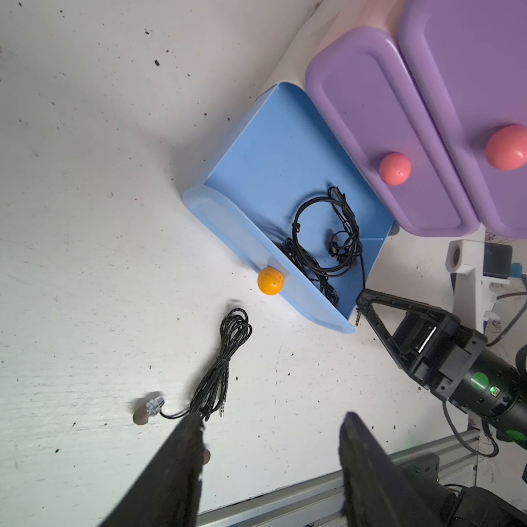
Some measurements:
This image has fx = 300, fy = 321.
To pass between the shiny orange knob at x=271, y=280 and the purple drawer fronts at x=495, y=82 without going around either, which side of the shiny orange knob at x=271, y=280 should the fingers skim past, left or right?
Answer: Right.
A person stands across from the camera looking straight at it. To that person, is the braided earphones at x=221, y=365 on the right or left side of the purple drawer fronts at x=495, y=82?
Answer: Right.
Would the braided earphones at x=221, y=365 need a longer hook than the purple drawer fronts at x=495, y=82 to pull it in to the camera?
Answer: Yes.
